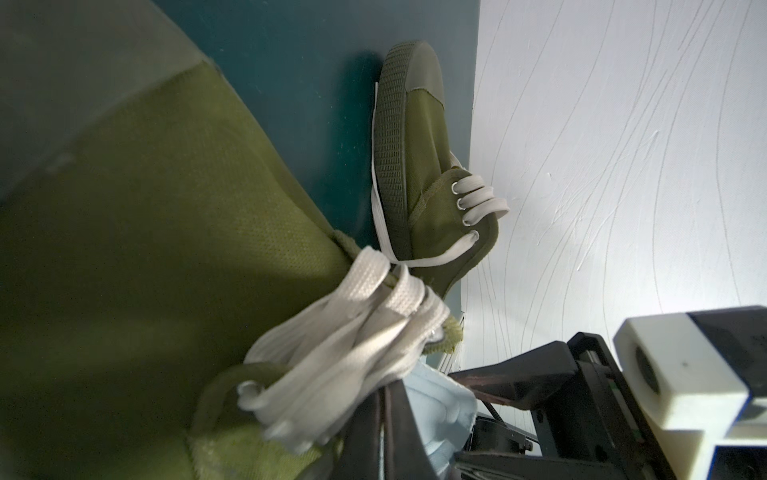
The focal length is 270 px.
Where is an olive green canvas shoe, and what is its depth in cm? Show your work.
Position in the image: (438, 212)
Edge pixels: (376, 85), (466, 273)
Apparent size = √((466 - 376)² + (273 - 85)²) = 208 px
Actual size ≈ 15.0 cm
Distance = focal length × actual size / apparent size = 270 × 15.0 / 208 = 19.5 cm
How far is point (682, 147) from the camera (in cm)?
44.3
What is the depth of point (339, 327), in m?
0.08
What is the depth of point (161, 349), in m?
0.08
